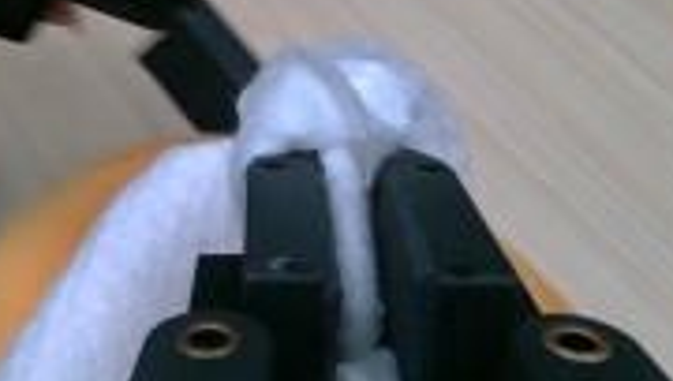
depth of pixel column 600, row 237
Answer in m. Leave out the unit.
0.267
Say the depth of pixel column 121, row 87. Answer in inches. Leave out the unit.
10.9
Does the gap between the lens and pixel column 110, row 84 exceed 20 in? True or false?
False
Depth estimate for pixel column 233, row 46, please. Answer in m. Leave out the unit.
0.170
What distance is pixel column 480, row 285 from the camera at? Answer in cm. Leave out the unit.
7.5
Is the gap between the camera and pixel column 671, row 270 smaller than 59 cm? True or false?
True
